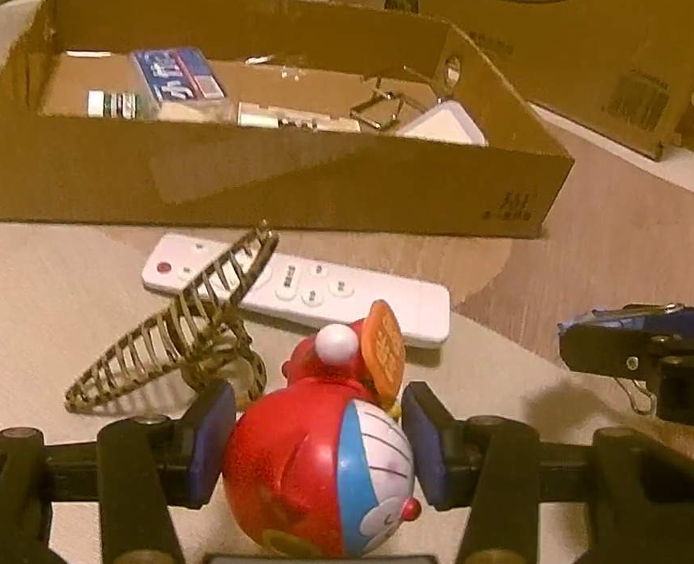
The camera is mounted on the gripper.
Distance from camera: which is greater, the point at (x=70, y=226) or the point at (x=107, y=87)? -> the point at (x=107, y=87)
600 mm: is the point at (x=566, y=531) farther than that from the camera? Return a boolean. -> false
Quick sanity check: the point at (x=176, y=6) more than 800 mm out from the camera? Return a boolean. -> false
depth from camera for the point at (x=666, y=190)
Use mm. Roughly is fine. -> about 500 mm
